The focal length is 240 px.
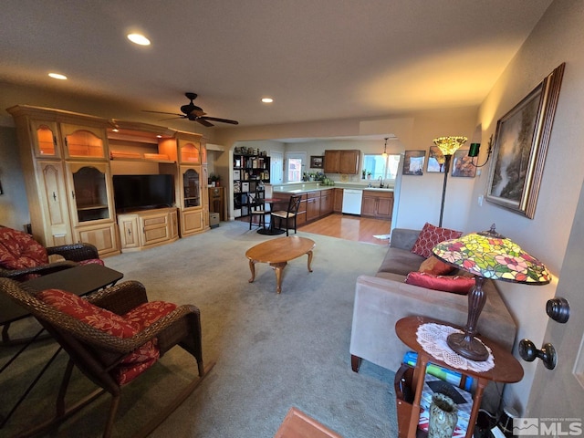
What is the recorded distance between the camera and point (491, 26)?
65.1 inches

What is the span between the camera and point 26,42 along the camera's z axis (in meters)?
1.97

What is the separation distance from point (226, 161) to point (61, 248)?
13.5 feet

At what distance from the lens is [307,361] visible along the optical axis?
1820mm

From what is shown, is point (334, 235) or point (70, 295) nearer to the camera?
point (70, 295)

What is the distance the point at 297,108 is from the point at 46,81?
3.18m

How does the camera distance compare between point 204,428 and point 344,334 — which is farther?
point 344,334

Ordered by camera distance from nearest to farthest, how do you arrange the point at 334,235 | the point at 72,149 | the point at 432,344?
the point at 432,344 < the point at 72,149 < the point at 334,235

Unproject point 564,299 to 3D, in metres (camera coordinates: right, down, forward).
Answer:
(0.70, 0.21, 0.62)

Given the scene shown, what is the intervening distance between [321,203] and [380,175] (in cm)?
235

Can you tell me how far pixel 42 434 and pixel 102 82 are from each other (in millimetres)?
3349

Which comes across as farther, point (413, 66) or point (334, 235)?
point (334, 235)

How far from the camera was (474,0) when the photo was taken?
139cm

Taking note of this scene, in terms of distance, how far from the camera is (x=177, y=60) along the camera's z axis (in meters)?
2.26

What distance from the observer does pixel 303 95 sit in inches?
127

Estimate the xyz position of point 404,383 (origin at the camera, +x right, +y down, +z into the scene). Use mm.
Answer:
(650, 950, 1405)

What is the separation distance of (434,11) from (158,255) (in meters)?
4.27

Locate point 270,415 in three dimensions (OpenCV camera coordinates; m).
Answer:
(-0.12, 1.14, 1.41)

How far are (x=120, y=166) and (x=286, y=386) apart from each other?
14.6 feet

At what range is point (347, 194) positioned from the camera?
769cm

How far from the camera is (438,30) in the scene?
1694mm

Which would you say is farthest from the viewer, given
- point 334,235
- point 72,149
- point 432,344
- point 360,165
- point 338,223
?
point 360,165

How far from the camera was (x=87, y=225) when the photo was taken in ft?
11.7
